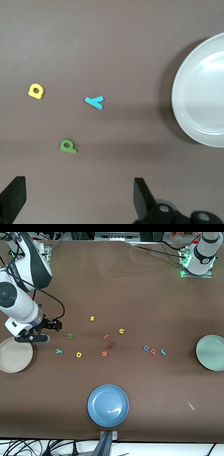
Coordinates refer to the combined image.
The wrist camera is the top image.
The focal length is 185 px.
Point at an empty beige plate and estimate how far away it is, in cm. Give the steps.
Location: (214, 95)
Edge pixels: (207, 39), (207, 145)
Apparent size = 145 − 39 = 106 px
Actual size ≈ 18.3 cm
Distance from the camera = focal length × actual size ÷ apparent size = 185 × 18.3 ÷ 106 = 31.9 cm
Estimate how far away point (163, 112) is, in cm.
34.4
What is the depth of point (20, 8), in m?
0.312
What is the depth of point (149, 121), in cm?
34.9
